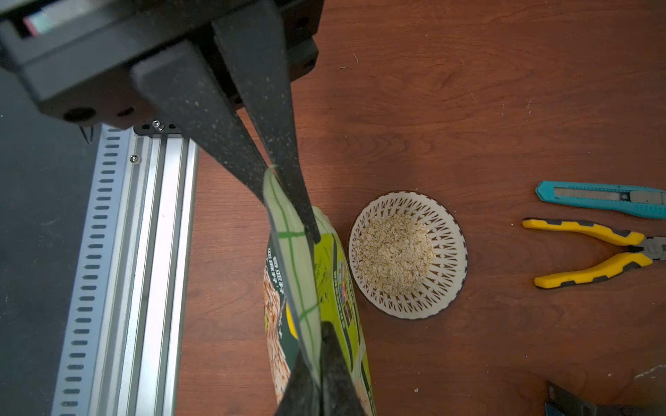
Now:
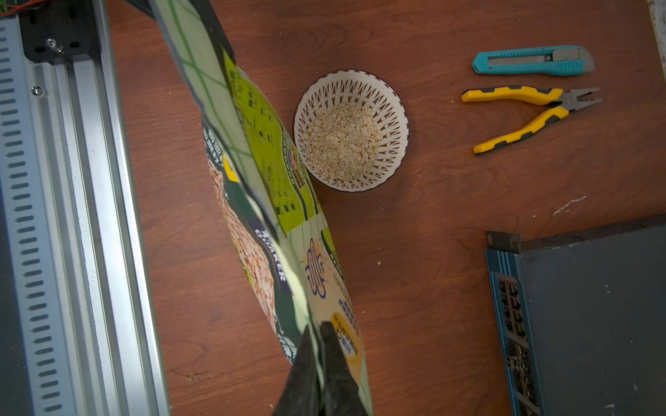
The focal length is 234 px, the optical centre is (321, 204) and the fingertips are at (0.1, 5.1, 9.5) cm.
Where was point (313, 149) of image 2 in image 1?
[364, 258]
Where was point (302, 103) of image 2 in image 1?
[360, 215]
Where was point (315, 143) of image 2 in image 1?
[366, 253]
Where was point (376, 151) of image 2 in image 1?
[427, 269]
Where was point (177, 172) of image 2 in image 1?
[229, 248]
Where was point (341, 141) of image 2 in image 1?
[393, 257]
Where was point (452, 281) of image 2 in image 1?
out of view
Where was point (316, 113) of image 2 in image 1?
[371, 221]
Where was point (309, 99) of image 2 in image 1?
[367, 212]
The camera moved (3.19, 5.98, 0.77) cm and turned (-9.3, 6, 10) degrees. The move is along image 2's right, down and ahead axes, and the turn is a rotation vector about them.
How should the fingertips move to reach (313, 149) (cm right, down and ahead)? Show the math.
Match in image 1: (364, 258)
Lens distortion: small, but non-square pixels can throw off triangulation
Depth by eye ≈ 25.5 cm
Right of the camera ≈ -0.8 cm
Down from the camera ≈ -5.6 cm
From the fingertips = (right, down, depth) - fingertips = (-0.8, -5.6, 25.5) - (0.1, 5.1, 9.5) = (-0.9, -10.7, 16.0) cm
If I closed now, would that point be between the fingertips? no
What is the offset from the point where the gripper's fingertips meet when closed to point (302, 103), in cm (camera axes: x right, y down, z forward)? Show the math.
Match in image 1: (360, 215)
Lens distortion: small, but non-square pixels can throw off triangulation
Depth by eye ≈ 23.3 cm
Right of the camera ≈ -1.9 cm
Down from the camera ≈ -9.4 cm
From the fingertips = (right, down, depth) - fingertips = (-1.9, -9.4, 23.3) - (0.1, 5.1, 9.5) = (-2.0, -14.5, 13.8) cm
If I closed now, would that point be between the fingertips? no
